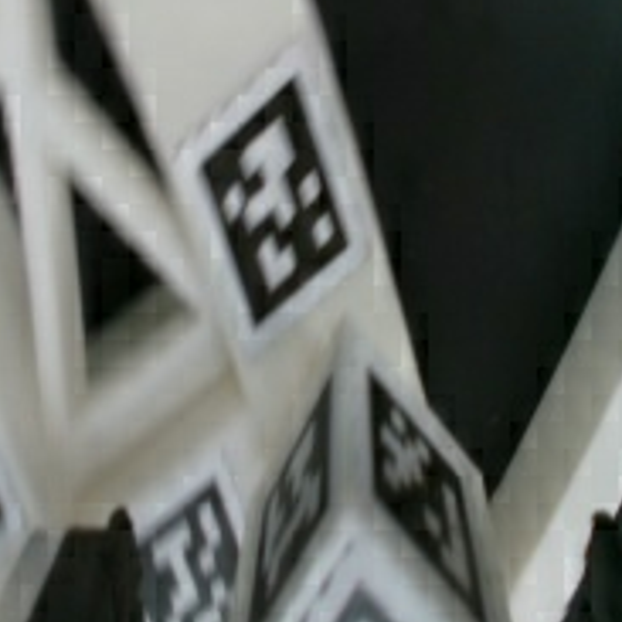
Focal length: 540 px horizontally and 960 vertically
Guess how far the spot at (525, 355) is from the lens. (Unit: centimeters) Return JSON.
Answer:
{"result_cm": 21.4}
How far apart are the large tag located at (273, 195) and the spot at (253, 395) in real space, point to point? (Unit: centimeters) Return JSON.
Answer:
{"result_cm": 2.3}
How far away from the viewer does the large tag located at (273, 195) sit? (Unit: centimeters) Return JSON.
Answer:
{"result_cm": 9.6}
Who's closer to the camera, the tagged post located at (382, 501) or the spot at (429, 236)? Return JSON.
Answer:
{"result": "tagged post located at (382, 501)"}
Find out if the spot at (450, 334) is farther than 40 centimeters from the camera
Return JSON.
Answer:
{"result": false}
